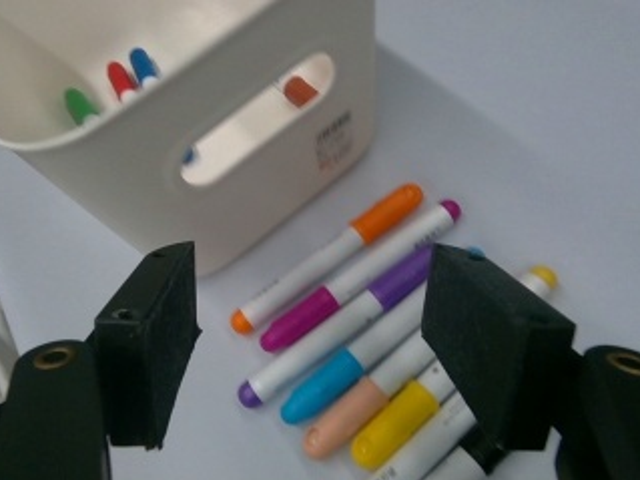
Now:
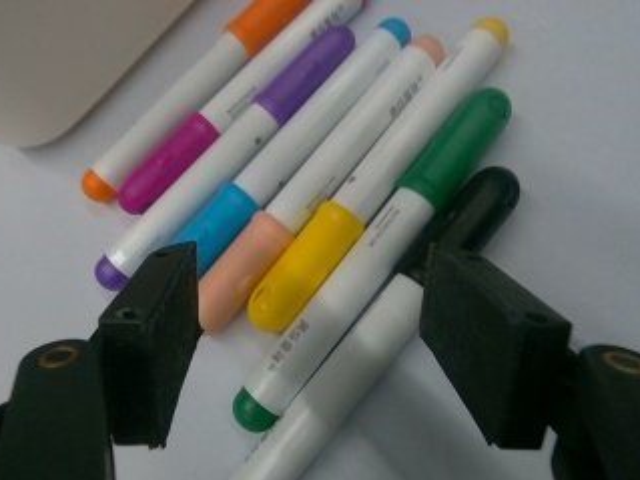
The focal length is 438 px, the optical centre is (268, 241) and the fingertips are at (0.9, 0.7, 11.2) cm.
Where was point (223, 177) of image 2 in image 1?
[340, 342]
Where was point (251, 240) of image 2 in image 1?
[357, 396]
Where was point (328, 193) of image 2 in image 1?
[414, 374]
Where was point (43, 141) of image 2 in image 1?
[203, 272]
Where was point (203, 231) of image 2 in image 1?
[322, 380]
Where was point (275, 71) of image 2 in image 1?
[384, 268]
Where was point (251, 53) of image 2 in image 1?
[367, 245]
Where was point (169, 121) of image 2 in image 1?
[302, 287]
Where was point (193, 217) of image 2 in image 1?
[315, 367]
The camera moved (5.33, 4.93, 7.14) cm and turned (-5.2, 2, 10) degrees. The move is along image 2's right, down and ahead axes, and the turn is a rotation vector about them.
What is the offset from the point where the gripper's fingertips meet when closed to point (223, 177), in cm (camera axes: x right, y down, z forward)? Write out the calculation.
Match in image 1: (340, 342)
Lens distortion: small
Without the rotation = (340, 342) rotated by (5.2, -2, -10) degrees = (336, 288)
Shift in x = 336 − 223 = 113 px
Pixels from centre = 336 − 268 = 68 px
Depth = (focal length × move right − pixels from centre × move ahead) ÷ shift = (438 × 5.33 − 68 × 7.14) ÷ 113 = (2334.54 − 485.52) ÷ 113 = 1849.02 ÷ 113 = 16.4 cm
Right of the camera = (x − centre x) × depth ÷ focal length = (223 − 268) × 16.4 ÷ 438 = -1.7 cm
Down from the camera = (y − centre y) × depth ÷ focal length = (177 − 241) × 16.4 ÷ 438 = -2.4 cm
Offset = (right, down, depth) − fingertips = (-1.7, -2.4, 16.4) − (0.9, 0.7, 11.2) = (-2.6, -3.1, 5.2) cm
If I closed now, would that point be between the fingertips? no
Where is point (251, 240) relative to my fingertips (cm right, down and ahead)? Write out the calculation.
Match in image 1: (357, 396)
Lens distortion: small
Without the rotation = (357, 396) rotated by (5.2, -2, -10) degrees = (360, 336)
Shift in x = 360 − 251 = 109 px
Pixels from centre = 360 − 268 = 92 px
Depth = (focal length × move right − pixels from centre × move ahead) ÷ shift = (438 × 5.33 − 92 × 7.14) ÷ 109 = (2334.54 − 656.88) ÷ 109 = 1677.66 ÷ 109 = 15.4 cm
Right of the camera = (x − centre x) × depth ÷ focal length = (251 − 268) × 15.4 ÷ 438 = -0.6 cm
Down from the camera = (y − centre y) × depth ÷ focal length = (240 − 241) × 15.4 ÷ 438 = 0.0 cm
Offset = (right, down, depth) − fingertips = (-0.6, 0.0, 15.4) − (0.9, 0.7, 11.2) = (-1.5, -0.7, 4.2) cm
If I closed now, would that point be between the fingertips? no
